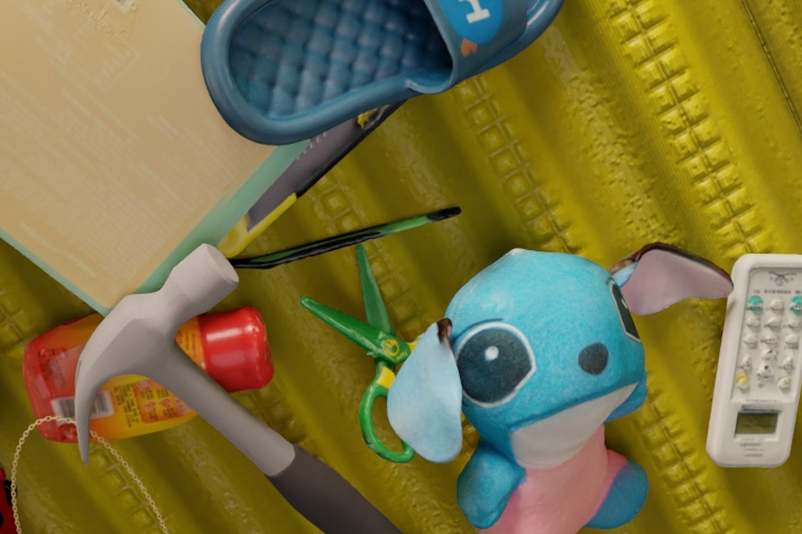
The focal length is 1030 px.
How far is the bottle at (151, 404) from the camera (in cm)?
57.9
